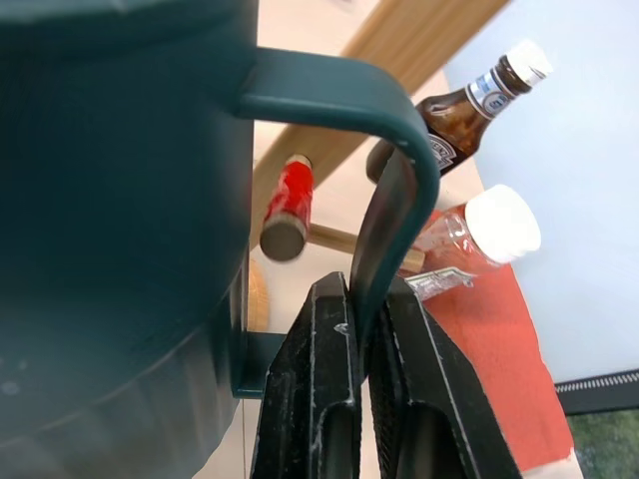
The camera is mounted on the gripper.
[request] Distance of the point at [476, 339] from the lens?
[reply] 31.8 cm
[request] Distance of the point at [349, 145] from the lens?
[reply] 12.5 cm
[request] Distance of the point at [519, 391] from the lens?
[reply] 31.1 cm
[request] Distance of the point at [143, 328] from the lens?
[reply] 6.4 cm
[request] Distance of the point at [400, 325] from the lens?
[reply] 7.0 cm
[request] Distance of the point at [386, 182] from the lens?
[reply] 7.3 cm
